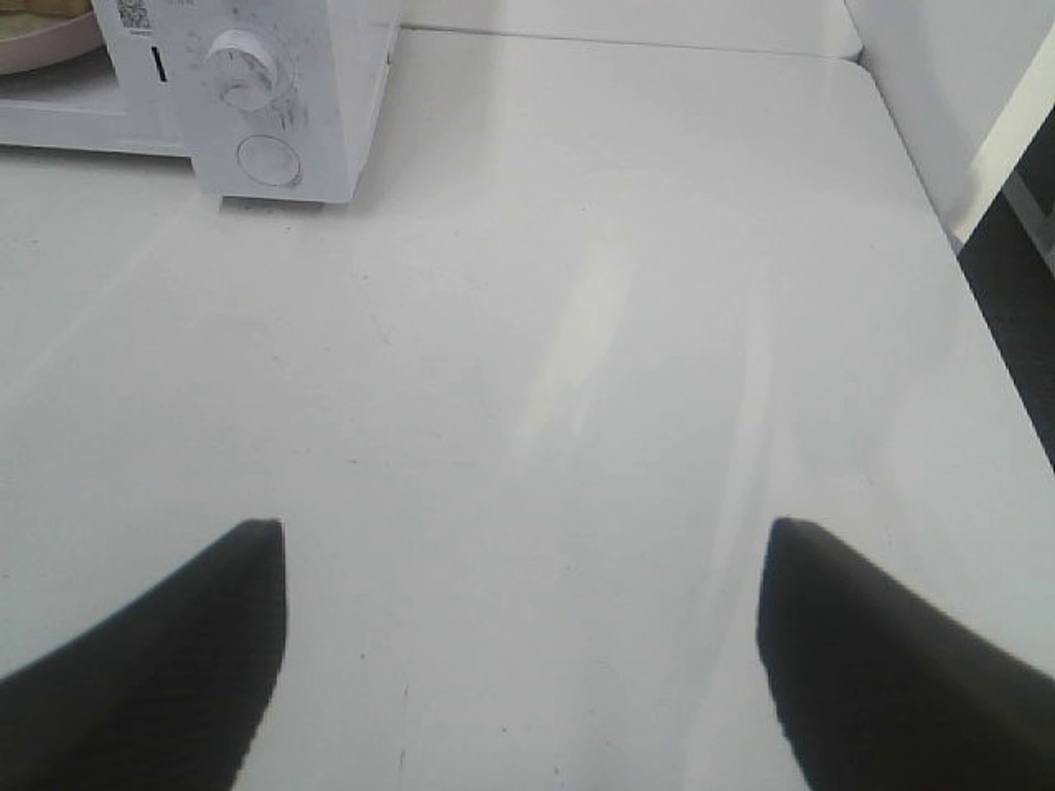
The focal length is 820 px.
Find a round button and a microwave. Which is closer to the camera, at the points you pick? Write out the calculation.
Round button: at (269, 160), depth ≈ 48.7 cm
Microwave: at (257, 89), depth ≈ 43.2 cm
Depths: 43.2 < 48.7
Closer to the camera: microwave
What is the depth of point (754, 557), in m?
0.389
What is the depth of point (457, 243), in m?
0.520
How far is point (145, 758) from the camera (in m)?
0.077
